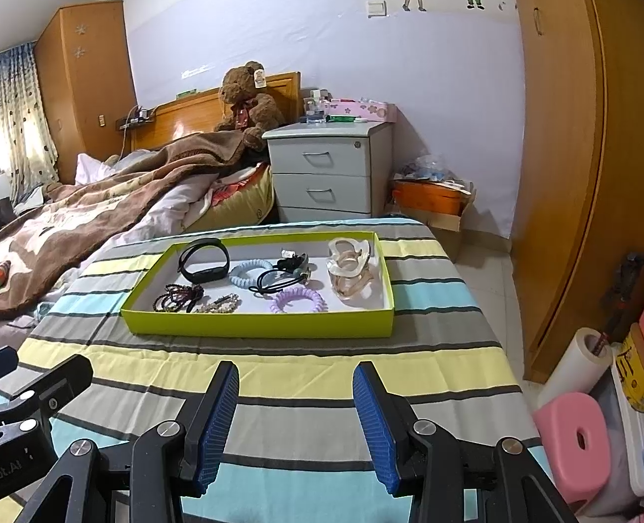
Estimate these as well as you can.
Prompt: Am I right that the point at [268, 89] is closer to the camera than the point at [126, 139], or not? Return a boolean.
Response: True

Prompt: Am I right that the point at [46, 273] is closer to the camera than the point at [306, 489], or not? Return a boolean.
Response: False

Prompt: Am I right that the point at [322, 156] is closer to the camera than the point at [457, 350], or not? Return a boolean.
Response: False

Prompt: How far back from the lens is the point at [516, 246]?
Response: 115.6 centimeters

